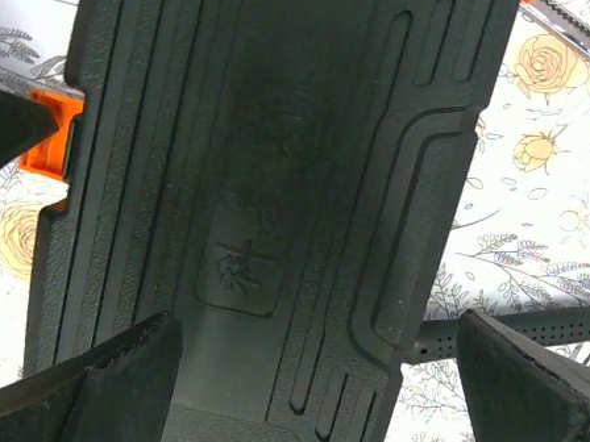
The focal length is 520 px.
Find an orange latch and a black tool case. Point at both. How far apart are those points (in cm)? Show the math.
Orange latch: at (44, 159), depth: about 22.7 cm
Black tool case: at (286, 88), depth: about 16.8 cm
Difference across the image: about 11.2 cm
Depth difference = 22.7 - 16.8 = 5.9 cm
Straight-line distance = sqrt(difference across the image^2 + depth difference^2) = sqrt(11.2^2 + 5.9^2) = 12.7 cm
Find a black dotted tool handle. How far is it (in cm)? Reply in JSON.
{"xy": [549, 328], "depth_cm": 23.9}
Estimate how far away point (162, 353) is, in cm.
13.3
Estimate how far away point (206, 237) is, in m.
0.175
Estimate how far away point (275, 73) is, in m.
0.167
